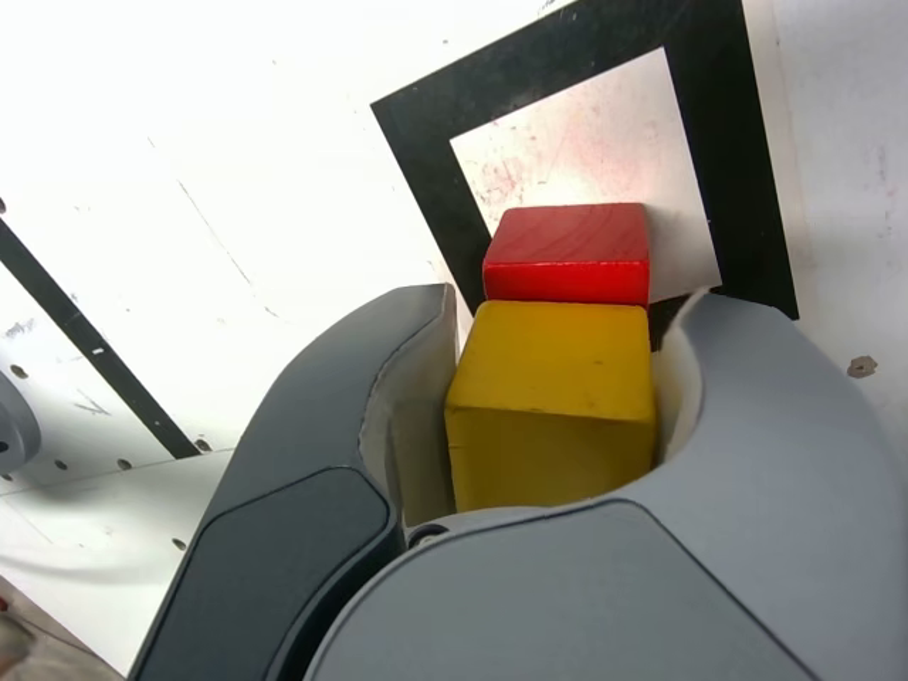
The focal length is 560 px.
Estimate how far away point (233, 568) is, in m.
0.064
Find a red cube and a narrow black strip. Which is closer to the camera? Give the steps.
Red cube: at (569, 251), depth ≈ 13.7 cm
Narrow black strip: at (70, 327), depth ≈ 25.1 cm
Compare the depths: 13.7 < 25.1
Answer: red cube
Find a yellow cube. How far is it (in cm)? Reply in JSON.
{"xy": [554, 405], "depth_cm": 10.5}
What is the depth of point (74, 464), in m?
0.316
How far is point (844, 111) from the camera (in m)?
0.135
